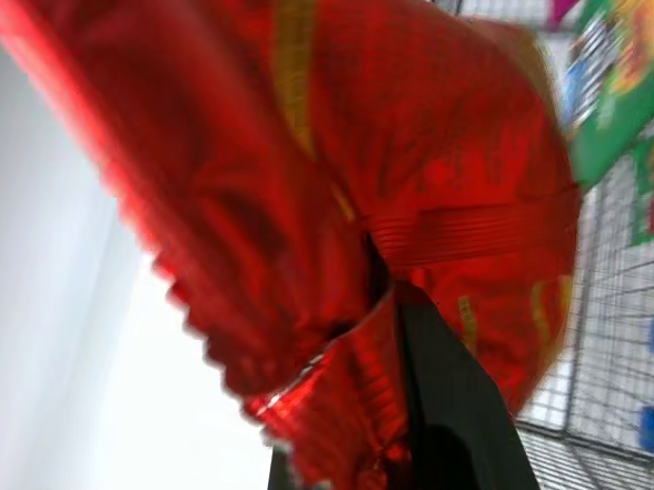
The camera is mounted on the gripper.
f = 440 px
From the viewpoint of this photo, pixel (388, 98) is 90 millimeters away.
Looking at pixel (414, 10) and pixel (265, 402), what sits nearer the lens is pixel (265, 402).
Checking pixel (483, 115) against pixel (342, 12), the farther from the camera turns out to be pixel (483, 115).
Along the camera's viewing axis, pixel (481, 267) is 108 millimeters out.
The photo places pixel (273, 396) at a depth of 63 millimeters.
